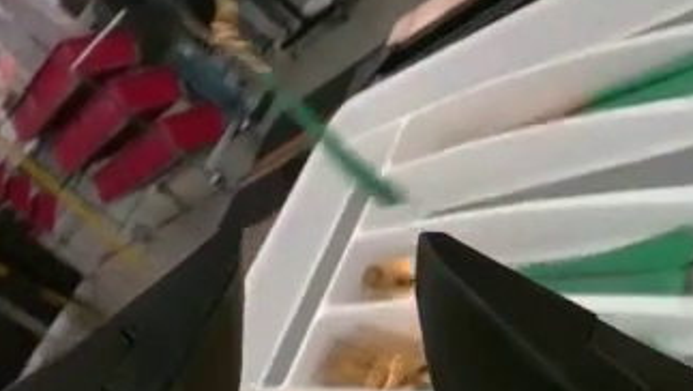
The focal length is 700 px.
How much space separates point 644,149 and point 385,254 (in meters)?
0.175

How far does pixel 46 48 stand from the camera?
378.8cm

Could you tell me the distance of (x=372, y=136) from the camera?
0.607 meters

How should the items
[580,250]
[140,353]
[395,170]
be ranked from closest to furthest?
1. [140,353]
2. [580,250]
3. [395,170]

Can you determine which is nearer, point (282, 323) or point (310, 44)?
point (282, 323)

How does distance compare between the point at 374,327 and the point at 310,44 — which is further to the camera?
the point at 310,44

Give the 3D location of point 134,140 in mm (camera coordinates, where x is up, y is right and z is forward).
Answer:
(325, -1266, 4022)

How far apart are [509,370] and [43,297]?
3.320 m

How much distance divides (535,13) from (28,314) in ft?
9.762

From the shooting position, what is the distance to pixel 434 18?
746 millimetres

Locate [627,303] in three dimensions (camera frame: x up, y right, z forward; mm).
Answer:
(-46, 120, 317)

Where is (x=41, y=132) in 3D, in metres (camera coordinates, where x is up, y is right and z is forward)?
(0.362, -1.757, 3.835)

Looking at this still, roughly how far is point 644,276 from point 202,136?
4.004 metres

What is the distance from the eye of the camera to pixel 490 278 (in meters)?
0.087

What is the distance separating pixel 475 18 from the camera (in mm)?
672

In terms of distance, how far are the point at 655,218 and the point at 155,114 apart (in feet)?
12.862

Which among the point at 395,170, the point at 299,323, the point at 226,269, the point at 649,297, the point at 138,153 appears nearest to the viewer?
the point at 226,269

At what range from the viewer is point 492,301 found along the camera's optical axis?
0.268 ft

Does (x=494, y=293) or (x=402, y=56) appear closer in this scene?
(x=494, y=293)

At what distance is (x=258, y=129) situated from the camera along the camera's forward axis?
4.351m

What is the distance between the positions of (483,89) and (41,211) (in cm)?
369.0

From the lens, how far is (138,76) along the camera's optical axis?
3963 millimetres

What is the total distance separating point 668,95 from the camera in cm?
39.3
